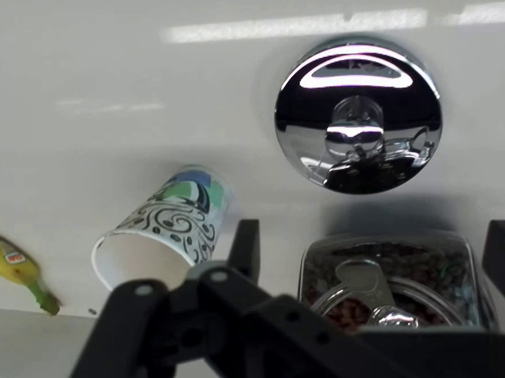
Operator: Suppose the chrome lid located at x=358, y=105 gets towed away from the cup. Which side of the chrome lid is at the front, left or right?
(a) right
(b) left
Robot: a
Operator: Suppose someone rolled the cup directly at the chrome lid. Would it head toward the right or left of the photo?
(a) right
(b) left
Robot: a
